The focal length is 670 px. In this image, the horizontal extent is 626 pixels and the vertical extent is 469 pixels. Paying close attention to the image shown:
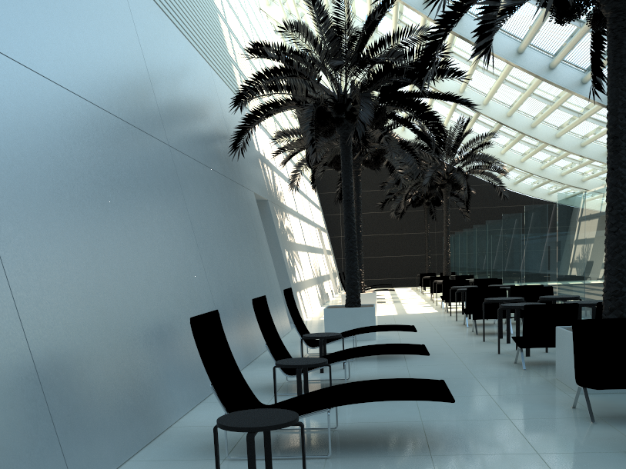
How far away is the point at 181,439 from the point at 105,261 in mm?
1747

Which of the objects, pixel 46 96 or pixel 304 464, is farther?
pixel 46 96

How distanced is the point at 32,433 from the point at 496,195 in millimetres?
35661

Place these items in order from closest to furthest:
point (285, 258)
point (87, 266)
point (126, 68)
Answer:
point (87, 266)
point (126, 68)
point (285, 258)

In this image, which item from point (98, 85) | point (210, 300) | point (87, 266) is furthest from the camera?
point (210, 300)

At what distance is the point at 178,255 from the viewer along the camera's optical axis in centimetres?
840

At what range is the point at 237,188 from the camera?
45.3ft

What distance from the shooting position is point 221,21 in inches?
723

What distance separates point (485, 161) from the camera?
2651 cm

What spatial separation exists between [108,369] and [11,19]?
2914mm

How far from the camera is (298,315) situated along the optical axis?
36.2 feet

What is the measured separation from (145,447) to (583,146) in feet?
74.6

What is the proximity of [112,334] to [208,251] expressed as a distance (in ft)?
13.9

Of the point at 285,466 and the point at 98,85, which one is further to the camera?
the point at 98,85

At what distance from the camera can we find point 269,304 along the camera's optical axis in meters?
13.7

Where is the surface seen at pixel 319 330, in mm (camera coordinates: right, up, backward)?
(155, -2188, -15170)

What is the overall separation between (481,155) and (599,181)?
765 centimetres

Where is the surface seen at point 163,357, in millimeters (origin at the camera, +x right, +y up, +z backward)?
(-1531, -1249, -6797)

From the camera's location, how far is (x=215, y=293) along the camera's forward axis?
9661 millimetres

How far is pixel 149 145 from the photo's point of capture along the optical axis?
8620mm

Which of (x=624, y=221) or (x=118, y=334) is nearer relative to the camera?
(x=118, y=334)

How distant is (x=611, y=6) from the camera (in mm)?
7697

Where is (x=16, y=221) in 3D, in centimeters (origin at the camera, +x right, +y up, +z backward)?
(-207, 8, -482)
